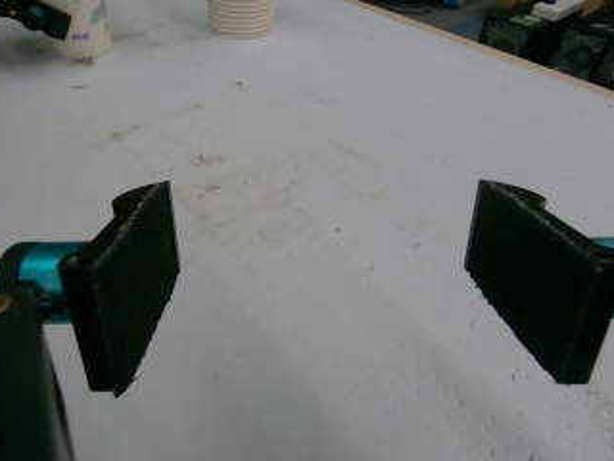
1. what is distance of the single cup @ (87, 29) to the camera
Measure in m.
0.37 m.
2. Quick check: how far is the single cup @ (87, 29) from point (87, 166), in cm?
18 cm.
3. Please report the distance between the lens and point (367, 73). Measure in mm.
387 mm.
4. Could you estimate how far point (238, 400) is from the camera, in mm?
167 mm.
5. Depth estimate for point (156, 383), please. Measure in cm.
17 cm.
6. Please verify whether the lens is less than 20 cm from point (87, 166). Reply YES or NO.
NO.
